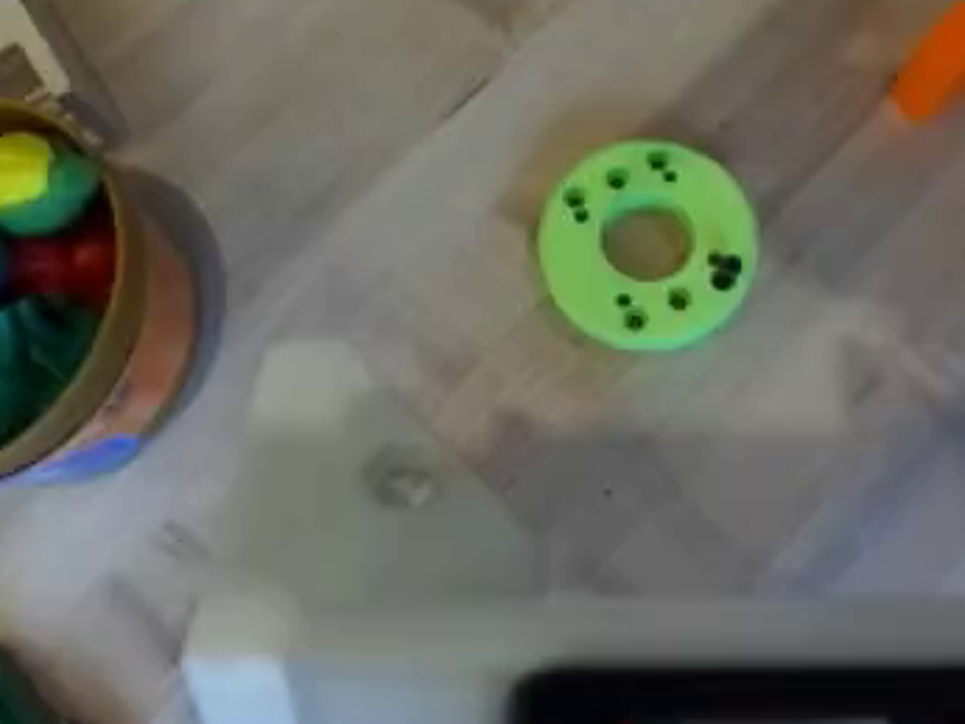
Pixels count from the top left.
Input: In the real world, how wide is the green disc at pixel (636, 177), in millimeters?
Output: about 92 mm
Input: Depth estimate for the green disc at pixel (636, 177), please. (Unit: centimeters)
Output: about 44.3 cm
